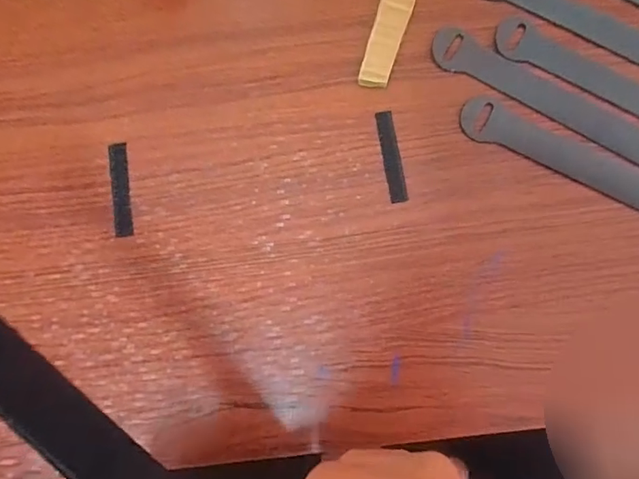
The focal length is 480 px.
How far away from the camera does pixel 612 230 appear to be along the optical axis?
252 mm

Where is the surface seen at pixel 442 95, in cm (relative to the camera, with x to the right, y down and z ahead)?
(7.2, -8.4, 27.5)

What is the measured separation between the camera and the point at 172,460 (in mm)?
254

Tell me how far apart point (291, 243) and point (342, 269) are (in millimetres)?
32

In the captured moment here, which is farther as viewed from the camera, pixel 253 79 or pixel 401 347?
pixel 253 79

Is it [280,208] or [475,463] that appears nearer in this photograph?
[280,208]

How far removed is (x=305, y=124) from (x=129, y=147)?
0.10m

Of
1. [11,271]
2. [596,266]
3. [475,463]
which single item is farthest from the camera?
[475,463]

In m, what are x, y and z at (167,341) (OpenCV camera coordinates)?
(-0.080, 0.054, 0.266)

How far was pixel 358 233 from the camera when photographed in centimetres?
26.8

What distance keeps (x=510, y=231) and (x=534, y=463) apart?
0.25m

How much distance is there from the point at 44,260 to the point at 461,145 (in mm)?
241

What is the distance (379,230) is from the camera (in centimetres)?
26.7

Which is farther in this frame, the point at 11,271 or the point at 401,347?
the point at 11,271

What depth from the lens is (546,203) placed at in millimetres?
259

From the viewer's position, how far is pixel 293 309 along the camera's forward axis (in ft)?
0.87

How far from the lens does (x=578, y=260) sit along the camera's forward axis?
25.2 cm

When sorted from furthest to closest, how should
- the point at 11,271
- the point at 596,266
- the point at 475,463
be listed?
1. the point at 475,463
2. the point at 11,271
3. the point at 596,266

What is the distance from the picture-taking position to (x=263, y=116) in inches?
11.18

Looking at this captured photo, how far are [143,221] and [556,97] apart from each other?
0.25m

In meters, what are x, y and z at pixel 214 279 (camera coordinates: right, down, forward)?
(-0.056, 0.022, 0.270)

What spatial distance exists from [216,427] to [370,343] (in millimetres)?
90

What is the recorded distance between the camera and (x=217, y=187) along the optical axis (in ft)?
0.92
